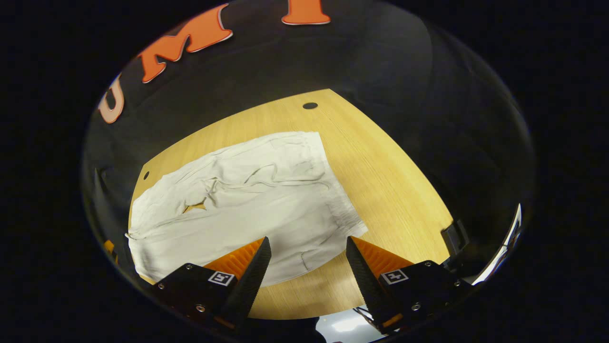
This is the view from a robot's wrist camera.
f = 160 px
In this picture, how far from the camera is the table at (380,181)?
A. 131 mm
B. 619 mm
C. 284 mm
C
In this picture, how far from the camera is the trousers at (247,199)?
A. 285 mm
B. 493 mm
A
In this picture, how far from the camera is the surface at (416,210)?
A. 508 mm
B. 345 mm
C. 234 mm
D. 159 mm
C
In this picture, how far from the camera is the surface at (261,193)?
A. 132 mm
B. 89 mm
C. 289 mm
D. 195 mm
C
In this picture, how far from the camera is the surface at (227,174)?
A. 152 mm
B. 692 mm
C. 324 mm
C
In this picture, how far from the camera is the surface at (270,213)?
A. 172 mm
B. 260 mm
B
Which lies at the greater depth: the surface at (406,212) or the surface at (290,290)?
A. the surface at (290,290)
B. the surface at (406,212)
B
